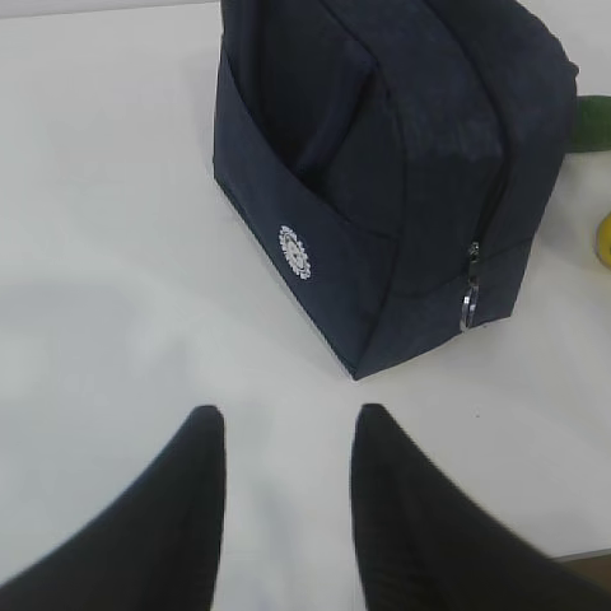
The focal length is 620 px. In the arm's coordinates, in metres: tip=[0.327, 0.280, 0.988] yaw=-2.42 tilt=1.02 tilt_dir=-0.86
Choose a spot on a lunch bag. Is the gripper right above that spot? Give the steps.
Lunch bag: pixel (404, 167)
Spot straight below the gripper: below the picture
Error right in the picture ≈ 0.054 m
Error up in the picture ≈ 0.161 m
Picture right, in the arm's axes = (cos(yaw), sin(yaw)) = (cos(-2.42), sin(-2.42)) = (-0.751, -0.661)
Picture up, in the arm's axes = (-sin(yaw), cos(yaw)) = (0.661, -0.751)
Move = error right × picture right + error up × picture up = 0.054 × (-0.751, -0.661) + 0.161 × (0.661, -0.751) = (0.066, -0.157) m
Goal = tip + move = (0.327, 0.280) + (0.066, -0.157) = (0.393, 0.123) m
Length of the move = √(0.066² + (-0.157)²) = 0.170 m
Lined up (within 0.02 m)? 0.170 ≥ 0.02, so no
